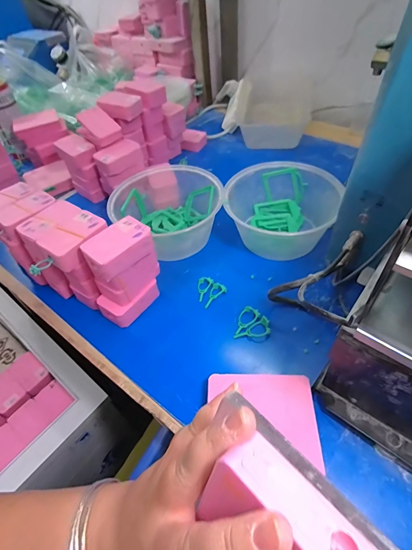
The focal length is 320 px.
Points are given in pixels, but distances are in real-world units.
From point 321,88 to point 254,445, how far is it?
2.565ft

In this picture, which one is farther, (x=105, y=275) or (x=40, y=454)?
(x=40, y=454)

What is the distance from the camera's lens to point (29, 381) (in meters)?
0.558

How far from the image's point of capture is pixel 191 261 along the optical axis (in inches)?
18.66

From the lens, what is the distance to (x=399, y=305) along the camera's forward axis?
228 mm

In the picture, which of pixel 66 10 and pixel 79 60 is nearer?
pixel 79 60

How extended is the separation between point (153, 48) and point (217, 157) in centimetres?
37.6

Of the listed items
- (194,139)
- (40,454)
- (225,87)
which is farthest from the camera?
(225,87)

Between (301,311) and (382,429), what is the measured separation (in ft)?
0.490

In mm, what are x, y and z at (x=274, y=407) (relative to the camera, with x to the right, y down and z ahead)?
(66, 127, 310)

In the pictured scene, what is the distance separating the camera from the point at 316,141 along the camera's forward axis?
2.102 ft

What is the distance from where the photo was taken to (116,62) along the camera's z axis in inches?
32.59

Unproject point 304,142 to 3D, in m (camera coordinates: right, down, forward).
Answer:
(0.204, -0.273, 0.645)

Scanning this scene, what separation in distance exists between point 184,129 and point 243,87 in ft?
0.636

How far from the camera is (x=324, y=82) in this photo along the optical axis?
687 millimetres

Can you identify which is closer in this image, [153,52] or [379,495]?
[379,495]

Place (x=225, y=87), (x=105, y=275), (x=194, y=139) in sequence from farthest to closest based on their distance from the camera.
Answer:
(x=225, y=87) → (x=194, y=139) → (x=105, y=275)

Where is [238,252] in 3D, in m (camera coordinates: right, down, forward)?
(0.049, -0.035, 0.479)

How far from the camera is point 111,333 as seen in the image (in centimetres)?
42.9

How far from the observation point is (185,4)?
704mm

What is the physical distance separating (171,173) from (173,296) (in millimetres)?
226

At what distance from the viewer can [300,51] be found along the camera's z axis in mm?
688

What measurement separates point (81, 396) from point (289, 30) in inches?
32.92
